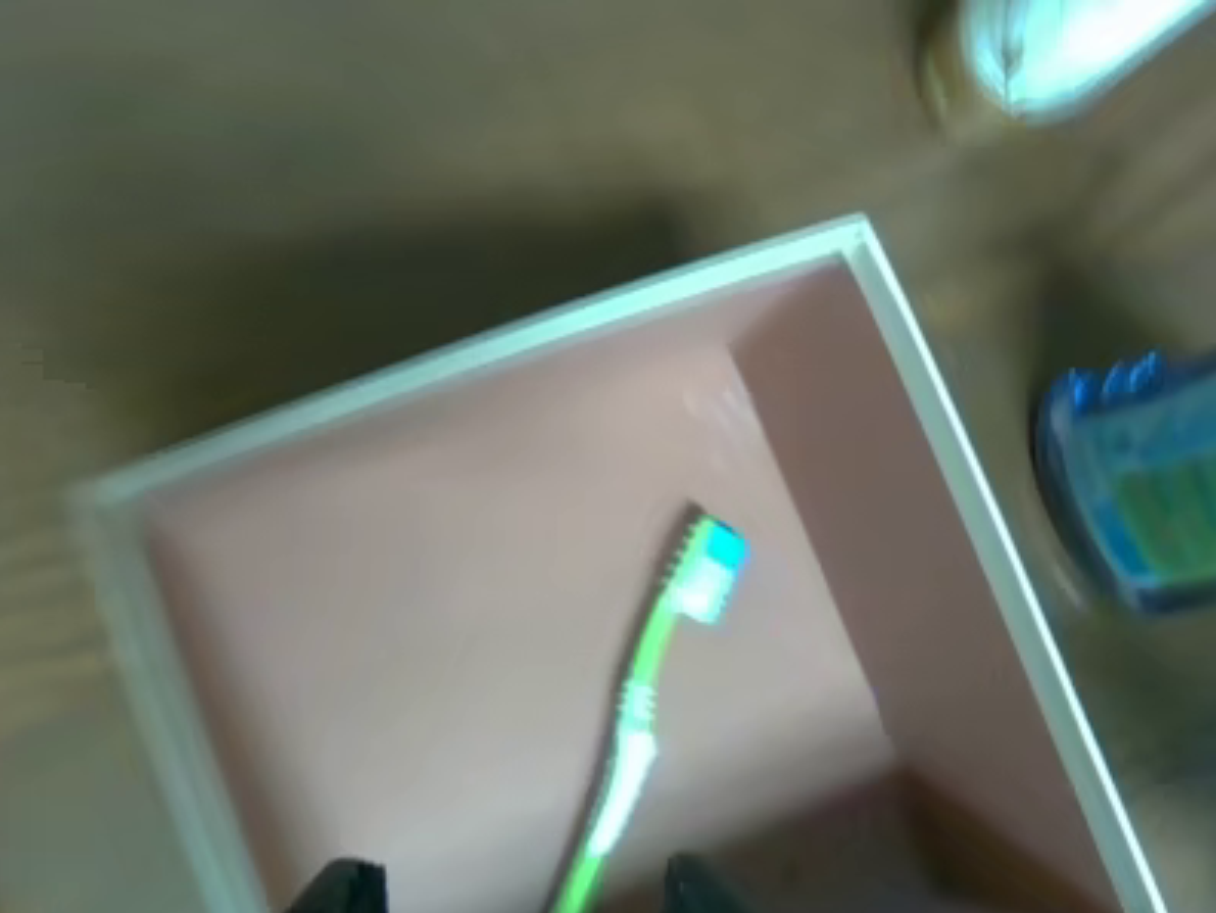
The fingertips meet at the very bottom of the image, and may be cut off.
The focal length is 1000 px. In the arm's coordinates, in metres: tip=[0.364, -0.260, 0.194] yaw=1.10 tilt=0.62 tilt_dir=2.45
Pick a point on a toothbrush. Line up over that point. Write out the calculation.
Toothbrush: at (693, 586)
Going straight down, the gripper lands at: (386, 765)
Offset right in the image ≈ 0.093 m
Offset up in the image ≈ 0.054 m
Image right, in the arm's axes = (cos(yaw), sin(yaw)) = (cos(1.10), sin(1.10)) = (0.454, 0.891)
Image up, in the arm's axes = (-sin(yaw), cos(yaw)) = (-0.891, 0.454)
Move = offset right × image right + offset up × image up = 0.093 × (0.454, 0.891) + 0.054 × (-0.891, 0.454) = (-0.006, 0.107) m
Target = tip + move = (0.364, -0.260) + (-0.006, 0.107) = (0.358, -0.153) m
Length of the move = √((-0.006)² + 0.107²) = 0.107 m
Lined up already (within 0.02 m)? 0.107 ≥ 0.02, so no
